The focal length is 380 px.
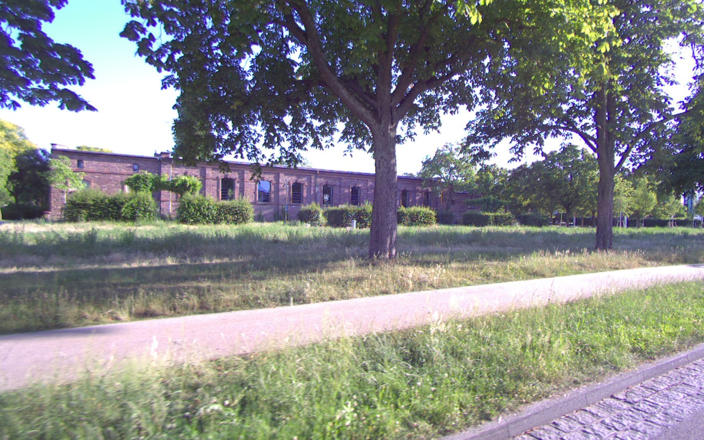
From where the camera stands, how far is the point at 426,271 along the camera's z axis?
8554 millimetres

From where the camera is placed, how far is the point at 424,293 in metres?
7.03

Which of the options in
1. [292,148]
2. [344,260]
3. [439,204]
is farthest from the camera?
[439,204]

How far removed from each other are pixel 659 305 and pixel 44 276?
1068 centimetres

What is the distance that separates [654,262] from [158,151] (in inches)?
1662

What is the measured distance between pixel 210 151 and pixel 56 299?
4.74 m

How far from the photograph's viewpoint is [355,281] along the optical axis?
294 inches

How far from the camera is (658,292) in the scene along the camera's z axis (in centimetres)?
617

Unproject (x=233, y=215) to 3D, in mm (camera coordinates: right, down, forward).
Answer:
(-9435, -303, 30383)

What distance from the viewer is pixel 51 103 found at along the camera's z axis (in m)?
6.78

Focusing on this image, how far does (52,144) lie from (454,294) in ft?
141

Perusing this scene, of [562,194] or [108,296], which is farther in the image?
[562,194]

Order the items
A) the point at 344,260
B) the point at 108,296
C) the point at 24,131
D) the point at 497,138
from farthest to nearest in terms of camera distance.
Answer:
the point at 24,131
the point at 497,138
the point at 344,260
the point at 108,296

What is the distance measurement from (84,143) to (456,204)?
54.3 m

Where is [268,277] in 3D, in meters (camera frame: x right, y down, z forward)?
(-1.63, 1.07, 7.43)

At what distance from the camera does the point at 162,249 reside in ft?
34.5

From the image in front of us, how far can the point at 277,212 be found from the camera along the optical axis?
46966 millimetres

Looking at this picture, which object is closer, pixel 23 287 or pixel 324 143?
pixel 23 287

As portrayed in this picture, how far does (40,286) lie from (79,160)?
38496 millimetres

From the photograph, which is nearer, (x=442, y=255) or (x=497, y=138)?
(x=442, y=255)

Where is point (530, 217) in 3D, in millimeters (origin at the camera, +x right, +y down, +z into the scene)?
(23008, -341, 48500)

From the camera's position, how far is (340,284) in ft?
23.1

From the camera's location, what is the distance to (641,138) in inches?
534
